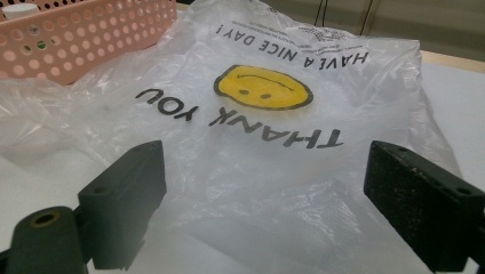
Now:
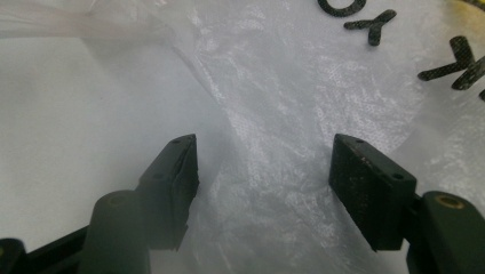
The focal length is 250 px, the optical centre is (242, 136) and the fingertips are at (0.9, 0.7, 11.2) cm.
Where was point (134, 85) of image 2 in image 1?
[50, 174]
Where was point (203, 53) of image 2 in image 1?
[94, 145]
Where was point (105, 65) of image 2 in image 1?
[26, 168]
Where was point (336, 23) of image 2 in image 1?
[170, 117]
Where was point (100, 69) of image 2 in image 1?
[22, 171]
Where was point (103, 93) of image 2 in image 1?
[26, 184]
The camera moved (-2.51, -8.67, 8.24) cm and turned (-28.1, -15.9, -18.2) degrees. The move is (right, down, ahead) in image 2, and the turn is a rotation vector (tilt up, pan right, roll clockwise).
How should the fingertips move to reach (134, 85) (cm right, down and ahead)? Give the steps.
In image 1: (50, 174)
Lens distortion: small
Without the rotation = (50, 174) rotated by (28.1, 15.9, 18.2) degrees = (147, 3)
Shift in y = 3 - 85 = -82 px
Pixels from centre = 3 - 136 = -133 px
Depth = (focal length · move down - pixels from centre · move ahead) / shift = (250 · (-8.67) - (-133) · 8.24) / (-82) = (-2167.5 - (-1095.92)) / (-82) = -1071.58 / (-82) = 13.1 cm
Right of the camera = (x - centre x) · depth / focal length = (134 - 242) · 13.1 / 250 = -5.7 cm
Down from the camera = (y - centre y) · depth / focal length = (85 - 136) · 13.1 / 250 = -2.7 cm
From the fingertips = (right, down, depth) - fingertips = (-5.7, -2.7, 13.1) - (0.9, 0.7, 11.2) = (-6.6, -3.4, 1.9) cm
Between the fingers? no
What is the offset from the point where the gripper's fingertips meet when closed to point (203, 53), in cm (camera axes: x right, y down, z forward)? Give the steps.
In image 1: (94, 145)
Lens distortion: small
Without the rotation = (94, 145) rotated by (28.1, 15.9, 18.2) degrees = (187, -18)
Shift in y = -18 - 53 = -71 px
Pixels from centre = -18 - 136 = -154 px
Depth = (focal length · move down - pixels from centre · move ahead) / shift = (250 · (-8.67) - (-154) · 8.24) / (-71) = (-2167.5 - (-1268.96)) / (-71) = -898.54 / (-71) = 12.7 cm
Right of the camera = (x - centre x) · depth / focal length = (203 - 242) · 12.7 / 250 = -2.0 cm
Down from the camera = (y - centre y) · depth / focal length = (53 - 136) · 12.7 / 250 = -4.2 cm
From the fingertips = (right, down, depth) - fingertips = (-2.0, -4.2, 12.7) - (0.9, 0.7, 11.2) = (-2.9, -4.9, 1.5) cm
Between the fingers? no
